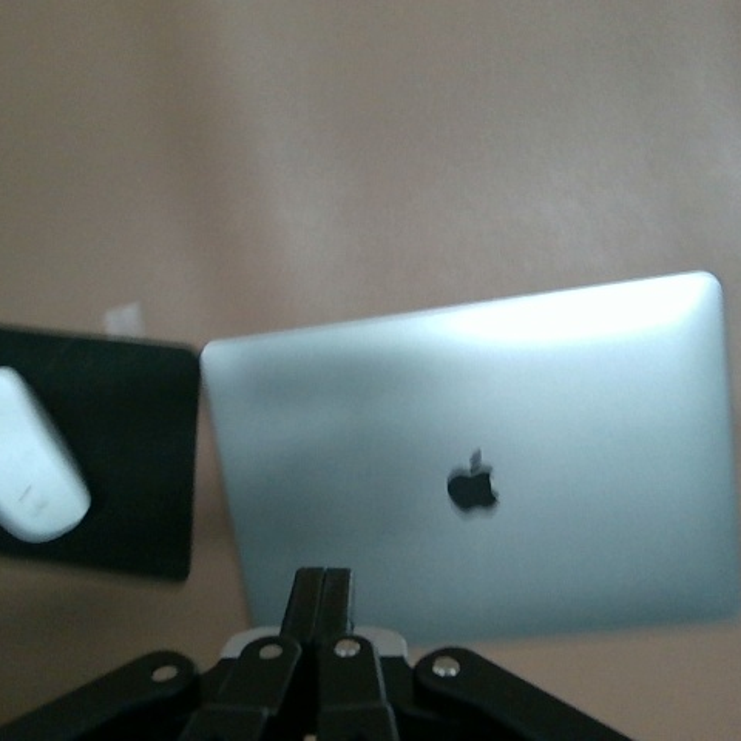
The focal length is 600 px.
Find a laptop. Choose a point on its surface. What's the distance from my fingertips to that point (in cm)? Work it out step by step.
Where the fingertips would meet: at (325, 603), depth ~ 16.4 cm
Laptop: at (510, 463), depth ~ 35.9 cm
Ahead = object depth - fingertip depth = 35.9 - 16.4 = 19.5 cm
Right of the fingertips ~ 9.9 cm
Down from the fingertips ~ -1.0 cm
Total distance = sqrt(ahead**2 + right**2 + down**2) = sqrt(19.5**2 + 9.9**2 + (-1.0)**2) = 21.9 cm
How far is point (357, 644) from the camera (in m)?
0.118
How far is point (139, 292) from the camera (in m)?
0.372
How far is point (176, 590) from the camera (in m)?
0.399
